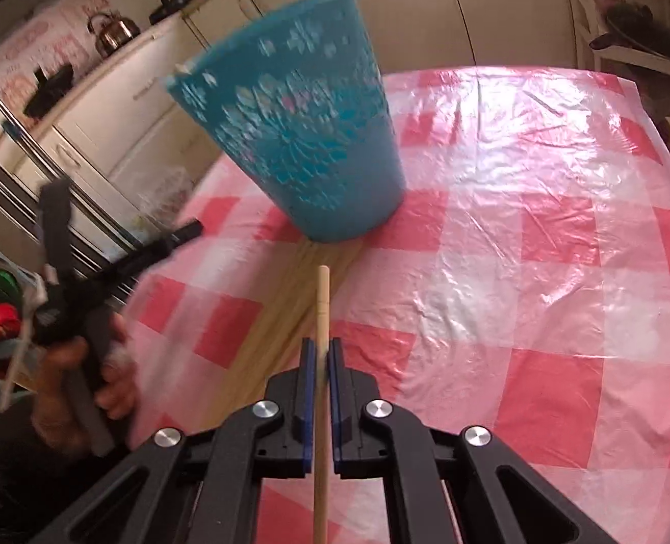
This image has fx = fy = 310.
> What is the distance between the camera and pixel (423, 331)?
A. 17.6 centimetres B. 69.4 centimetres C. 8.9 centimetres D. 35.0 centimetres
A
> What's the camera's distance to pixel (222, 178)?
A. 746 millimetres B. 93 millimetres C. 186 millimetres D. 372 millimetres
D
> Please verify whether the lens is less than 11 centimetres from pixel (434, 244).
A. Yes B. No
B
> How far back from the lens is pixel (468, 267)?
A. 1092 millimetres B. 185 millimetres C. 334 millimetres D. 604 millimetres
B
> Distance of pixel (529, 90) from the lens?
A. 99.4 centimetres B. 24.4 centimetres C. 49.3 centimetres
B
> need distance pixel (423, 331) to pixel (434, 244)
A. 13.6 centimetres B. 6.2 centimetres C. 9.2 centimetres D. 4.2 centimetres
B
